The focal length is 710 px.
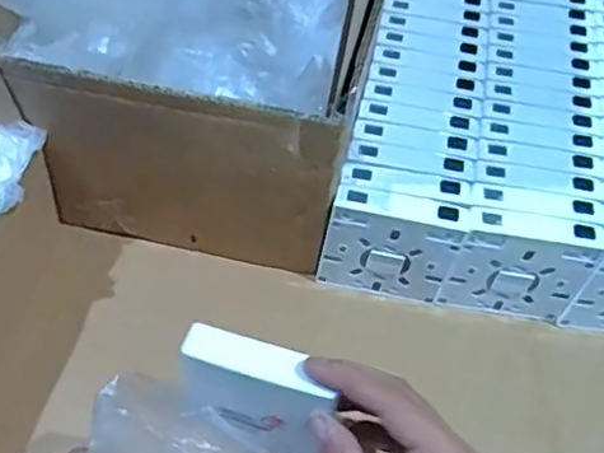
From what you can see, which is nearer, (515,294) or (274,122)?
(274,122)

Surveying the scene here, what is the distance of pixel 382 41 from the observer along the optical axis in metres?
0.558

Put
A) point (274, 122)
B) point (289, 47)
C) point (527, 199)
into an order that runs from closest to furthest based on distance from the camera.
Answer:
point (274, 122), point (527, 199), point (289, 47)

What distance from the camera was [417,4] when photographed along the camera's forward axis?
1.937ft

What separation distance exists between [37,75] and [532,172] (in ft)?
1.063

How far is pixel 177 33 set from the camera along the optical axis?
57.0 centimetres

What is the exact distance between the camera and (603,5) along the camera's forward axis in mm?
613

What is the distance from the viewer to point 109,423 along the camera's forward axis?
298mm

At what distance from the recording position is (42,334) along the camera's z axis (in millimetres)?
462

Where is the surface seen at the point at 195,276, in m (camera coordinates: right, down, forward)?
(-0.077, 0.036, 0.506)

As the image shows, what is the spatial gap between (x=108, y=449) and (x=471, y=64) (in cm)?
39.4

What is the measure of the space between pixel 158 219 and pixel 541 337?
0.285 m

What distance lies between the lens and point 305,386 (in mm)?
363

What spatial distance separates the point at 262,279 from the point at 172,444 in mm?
220

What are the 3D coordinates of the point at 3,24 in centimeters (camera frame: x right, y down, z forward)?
(-24.2, -16.3, 56.2)

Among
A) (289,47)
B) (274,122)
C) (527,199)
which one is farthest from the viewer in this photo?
(289,47)

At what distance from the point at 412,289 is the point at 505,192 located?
0.092m

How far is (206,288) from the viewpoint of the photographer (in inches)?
19.86

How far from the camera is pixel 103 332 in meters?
0.471

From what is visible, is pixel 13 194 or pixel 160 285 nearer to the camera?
pixel 13 194

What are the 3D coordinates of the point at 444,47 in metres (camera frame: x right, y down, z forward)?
(0.110, -0.139, 0.560)

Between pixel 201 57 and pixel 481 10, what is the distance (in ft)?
0.773

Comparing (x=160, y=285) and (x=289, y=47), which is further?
(x=289, y=47)
